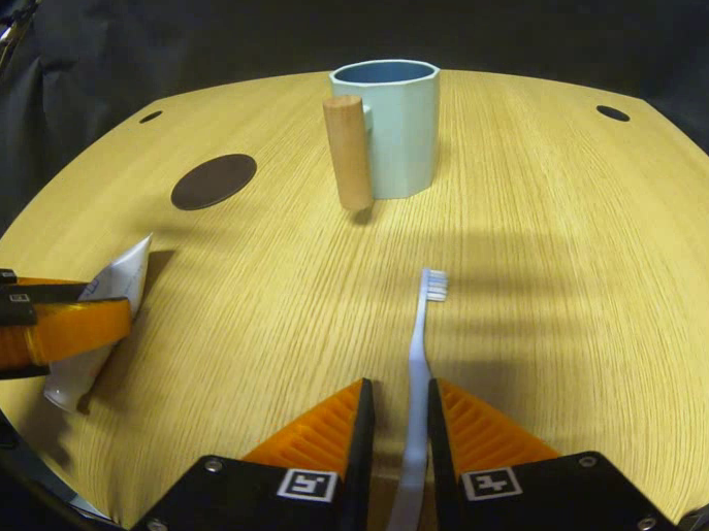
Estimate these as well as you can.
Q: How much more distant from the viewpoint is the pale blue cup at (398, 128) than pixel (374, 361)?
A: 2.4 centimetres.
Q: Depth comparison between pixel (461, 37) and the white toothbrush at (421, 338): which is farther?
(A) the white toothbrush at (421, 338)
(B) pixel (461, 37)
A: B
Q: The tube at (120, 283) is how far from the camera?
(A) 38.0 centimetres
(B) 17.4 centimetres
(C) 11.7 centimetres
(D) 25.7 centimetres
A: B
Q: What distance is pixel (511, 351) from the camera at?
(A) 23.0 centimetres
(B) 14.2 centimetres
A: B
